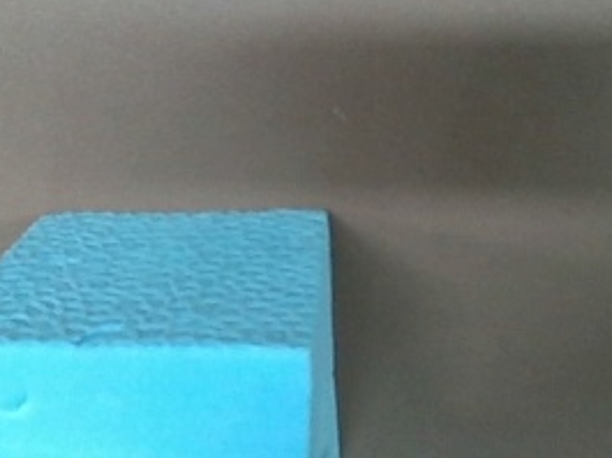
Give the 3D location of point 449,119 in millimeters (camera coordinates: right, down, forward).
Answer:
(27, -22, 178)

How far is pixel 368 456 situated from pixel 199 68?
0.094 metres

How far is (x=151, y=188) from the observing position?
0.610 feet

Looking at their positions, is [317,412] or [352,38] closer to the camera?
[317,412]

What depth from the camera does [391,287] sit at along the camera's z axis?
190mm

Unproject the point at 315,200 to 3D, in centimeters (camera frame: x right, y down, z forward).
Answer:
(0.2, -0.6, 18.5)

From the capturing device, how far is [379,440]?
0.203 metres

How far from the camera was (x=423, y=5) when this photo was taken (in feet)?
0.560

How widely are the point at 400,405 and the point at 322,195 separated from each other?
51mm

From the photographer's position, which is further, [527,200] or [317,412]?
[527,200]

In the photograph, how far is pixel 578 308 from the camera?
0.622ft

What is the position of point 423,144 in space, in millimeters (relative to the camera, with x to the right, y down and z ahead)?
(23, -17, 180)

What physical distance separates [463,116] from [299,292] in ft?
0.172

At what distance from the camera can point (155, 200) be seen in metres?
0.187

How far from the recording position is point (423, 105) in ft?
0.581

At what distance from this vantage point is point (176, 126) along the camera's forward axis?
0.181 m

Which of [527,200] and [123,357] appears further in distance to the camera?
[527,200]

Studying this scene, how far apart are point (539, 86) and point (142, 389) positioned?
0.095 metres

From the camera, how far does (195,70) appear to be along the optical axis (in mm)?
177

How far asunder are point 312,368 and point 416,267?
56 mm

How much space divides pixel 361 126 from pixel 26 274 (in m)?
0.071
